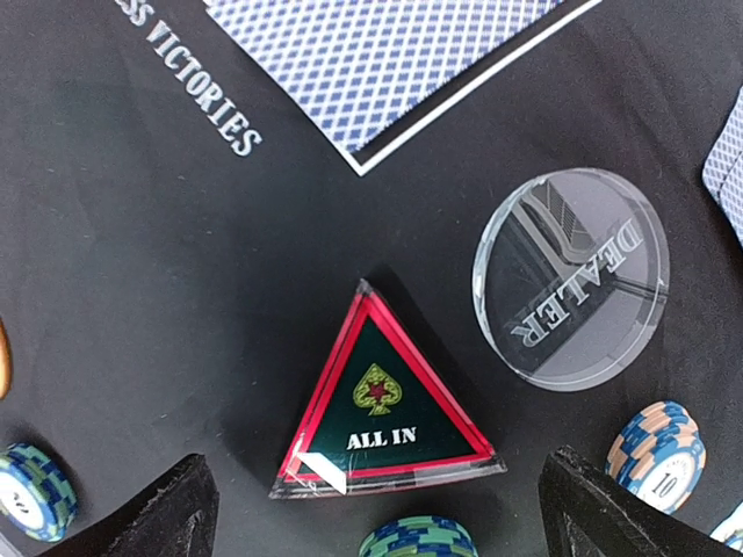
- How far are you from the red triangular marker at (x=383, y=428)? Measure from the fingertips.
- 1.4 centimeters
